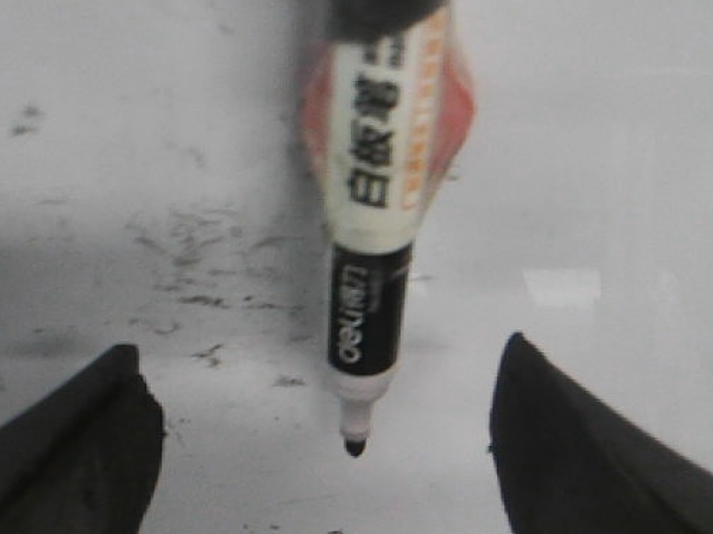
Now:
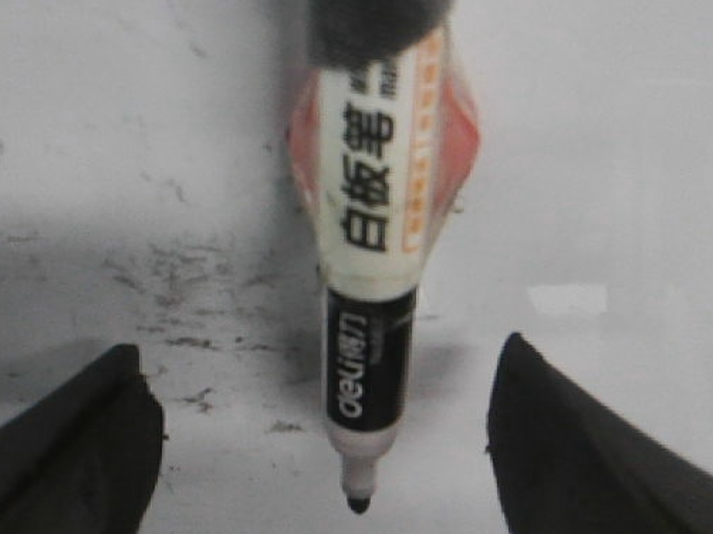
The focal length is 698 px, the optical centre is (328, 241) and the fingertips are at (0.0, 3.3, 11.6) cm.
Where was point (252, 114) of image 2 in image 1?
[269, 87]
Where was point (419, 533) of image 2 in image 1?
[412, 483]
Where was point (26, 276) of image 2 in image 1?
[56, 237]
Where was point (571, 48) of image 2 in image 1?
[567, 32]
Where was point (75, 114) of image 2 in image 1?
[109, 86]
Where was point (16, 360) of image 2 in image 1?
[43, 316]
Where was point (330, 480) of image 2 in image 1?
[329, 431]
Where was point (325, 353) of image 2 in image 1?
[328, 305]
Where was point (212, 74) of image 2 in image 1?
[235, 50]
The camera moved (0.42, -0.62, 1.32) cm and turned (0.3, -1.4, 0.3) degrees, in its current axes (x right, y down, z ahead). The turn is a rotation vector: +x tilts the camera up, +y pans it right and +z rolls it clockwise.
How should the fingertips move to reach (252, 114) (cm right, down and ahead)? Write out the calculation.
Same point in image 1: (269, 87)
Lens distortion: small
Corrected for the turn = (269, 87) rotated by (-0.3, 1.4, -0.3) degrees = (285, 91)
Disparity in x = 285 − 252 = 33 px
Pixels from centre = 285 − 328 = -43 px
Depth = (focal length × move right − pixels from centre × move ahead) / disparity = (698 × 0.42 − (-43) × 1.32) / 33 = (293.16 − (-56.76)) / 33 = 349.92 / 33 = 10.6 cm
Right of the camera = (x − centre x) × depth / focal length = (252 − 328) × 10.6 / 698 = -1.2 cm
Down from the camera = (y − centre y) × depth / focal length = (114 − 241) × 10.6 / 698 = -1.9 cm
Offset = (right, down, depth) − fingertips = (-1.2, -1.9, 10.6) − (0.0, 3.3, 11.6) = (-1.2, -5.2, -1.0) cm
Between the fingers? no
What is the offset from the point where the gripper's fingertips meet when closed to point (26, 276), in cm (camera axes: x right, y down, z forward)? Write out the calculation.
Same point in image 1: (56, 237)
Lens distortion: small
Corrected for the turn = (56, 237) rotated by (-0.3, 1.4, -0.3) degrees = (75, 242)
Disparity in x = 75 − 26 = 49 px
Pixels from centre = 75 − 328 = -253 px
Depth = (focal length × move right − pixels from centre × move ahead) / disparity = (698 × 0.42 − (-253) × 1.32) / 49 = (293.16 − (-333.96)) / 49 = 627.12 / 49 = 12.8 cm
Right of the camera = (x − centre x) × depth / focal length = (26 − 328) × 12.8 / 698 = -5.5 cm
Down from the camera = (y − centre y) × depth / focal length = (276 − 241) × 12.8 / 698 = 0.6 cm
Offset = (right, down, depth) − fingertips = (-5.5, 0.6, 12.8) − (0.0, 3.3, 11.6) = (-5.5, -2.7, 1.2) cm
Between the fingers? no
